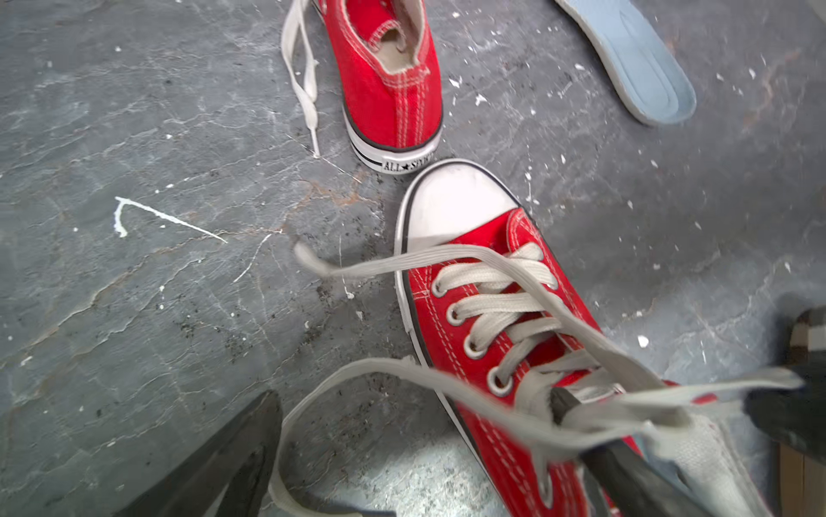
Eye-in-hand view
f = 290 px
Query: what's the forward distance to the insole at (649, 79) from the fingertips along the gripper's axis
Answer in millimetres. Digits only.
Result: 237
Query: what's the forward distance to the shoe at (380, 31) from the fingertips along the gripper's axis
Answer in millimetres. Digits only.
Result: 174
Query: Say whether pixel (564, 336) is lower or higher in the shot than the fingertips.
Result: higher
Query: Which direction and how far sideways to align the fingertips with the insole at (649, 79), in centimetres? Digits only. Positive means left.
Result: -22
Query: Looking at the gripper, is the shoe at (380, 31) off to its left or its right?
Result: left
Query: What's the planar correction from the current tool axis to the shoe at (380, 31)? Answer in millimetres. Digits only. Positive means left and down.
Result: (22, -122)
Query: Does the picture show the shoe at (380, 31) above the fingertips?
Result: yes
